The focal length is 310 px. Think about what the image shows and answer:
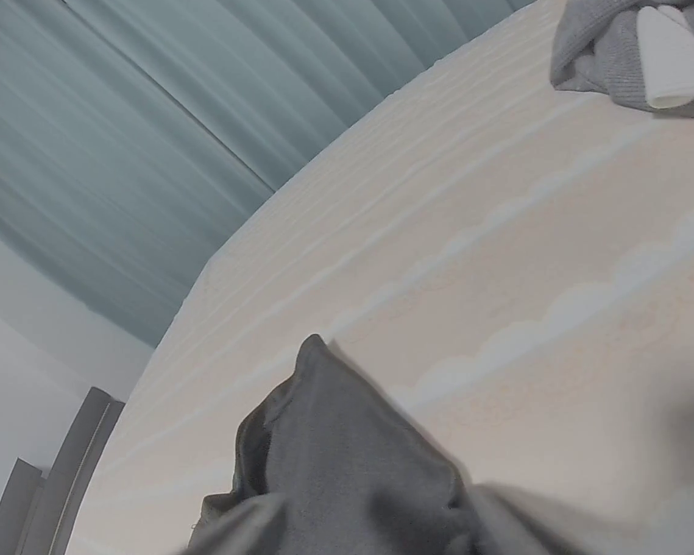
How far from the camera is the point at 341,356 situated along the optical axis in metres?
0.18

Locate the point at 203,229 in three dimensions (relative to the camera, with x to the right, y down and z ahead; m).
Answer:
(-0.722, -0.257, 1.550)

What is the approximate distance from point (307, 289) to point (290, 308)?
0.075 ft

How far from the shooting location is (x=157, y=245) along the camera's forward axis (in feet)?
5.39

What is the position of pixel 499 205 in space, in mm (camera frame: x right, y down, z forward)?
(87, -44, 171)

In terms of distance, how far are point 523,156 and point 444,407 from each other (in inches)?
6.77

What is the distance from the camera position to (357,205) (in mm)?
349

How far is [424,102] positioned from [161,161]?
1.33m

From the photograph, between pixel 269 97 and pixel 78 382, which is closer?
pixel 269 97

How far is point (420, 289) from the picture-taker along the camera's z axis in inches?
6.72

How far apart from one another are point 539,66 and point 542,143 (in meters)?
0.20

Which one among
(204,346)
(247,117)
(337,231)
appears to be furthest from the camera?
(247,117)

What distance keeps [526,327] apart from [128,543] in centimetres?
42.2

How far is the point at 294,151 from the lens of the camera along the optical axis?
1.29m

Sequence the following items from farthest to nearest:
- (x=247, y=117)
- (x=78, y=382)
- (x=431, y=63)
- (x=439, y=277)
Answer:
(x=78, y=382) > (x=247, y=117) > (x=431, y=63) > (x=439, y=277)

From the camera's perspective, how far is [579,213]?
0.12 meters

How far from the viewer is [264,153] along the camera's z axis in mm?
1304

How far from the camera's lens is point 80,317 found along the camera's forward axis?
1902 millimetres

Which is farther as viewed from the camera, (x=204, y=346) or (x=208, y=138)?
(x=208, y=138)

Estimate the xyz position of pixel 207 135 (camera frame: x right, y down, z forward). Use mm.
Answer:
(-597, -623, 1282)

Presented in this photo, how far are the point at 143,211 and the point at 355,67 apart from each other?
4.059ft

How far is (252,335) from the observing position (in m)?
0.31

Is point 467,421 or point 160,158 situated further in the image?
point 160,158
